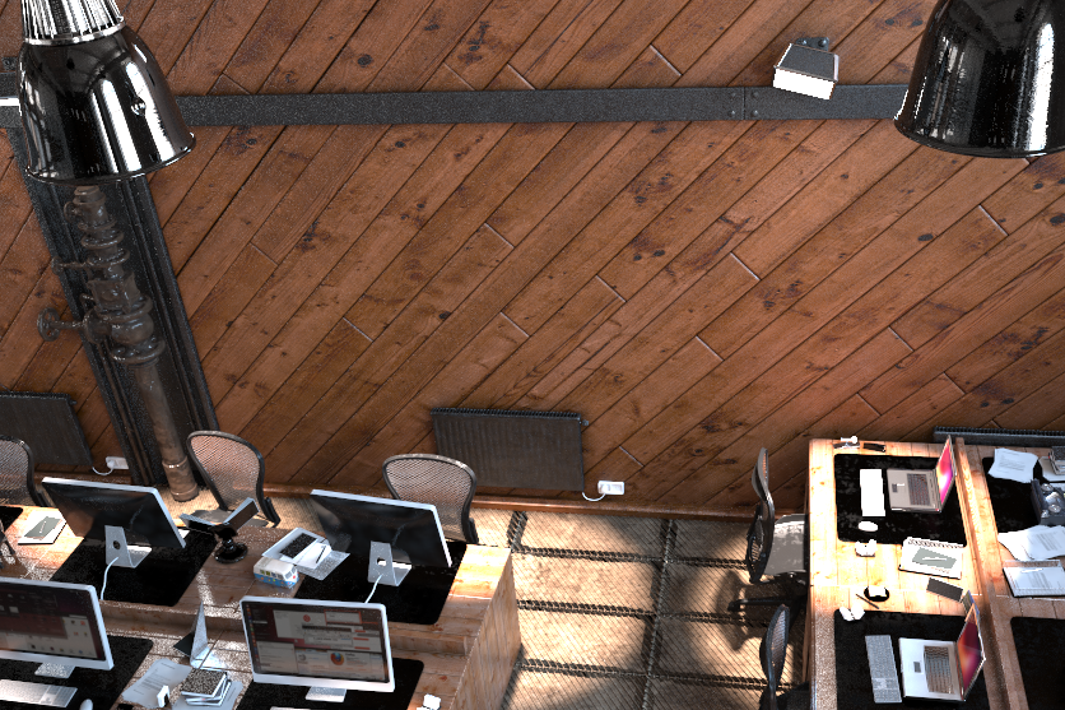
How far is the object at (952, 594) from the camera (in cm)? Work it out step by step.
Endpoints: (929, 578), (979, 616)
Real size ≈ 31.8 cm
Size in pixels = √((979 − 929)² + (616 − 578)²) = 63 px
Focal length ≈ 1130 px
Distance from the camera = focal length × real size / size in pixels = 1130 × 31.8 / 63 = 570.4 cm
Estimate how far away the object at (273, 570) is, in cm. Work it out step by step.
Endpoints: (254, 567), (298, 576)
Real size ≈ 25.6 cm
Size in pixels = √((298 − 254)² + (576 − 567)²) = 45 px
Distance from the camera = focal length × real size / size in pixels = 1130 × 25.6 / 45 = 642.8 cm
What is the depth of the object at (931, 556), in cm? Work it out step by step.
Endpoints: (901, 553), (962, 562)
Real size ≈ 33.1 cm
Size in pixels = √((962 − 901)² + (562 − 553)²) = 62 px
Distance from the camera = focal length × real size / size in pixels = 1130 × 33.1 / 62 = 603.3 cm
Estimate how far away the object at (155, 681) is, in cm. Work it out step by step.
Endpoints: (121, 700), (190, 667)
Real size ≈ 39.0 cm
Size in pixels = √((190 − 121)² + (700 − 667)²) = 76 px
Distance from the camera = focal length × real size / size in pixels = 1130 × 39.0 / 76 = 579.9 cm
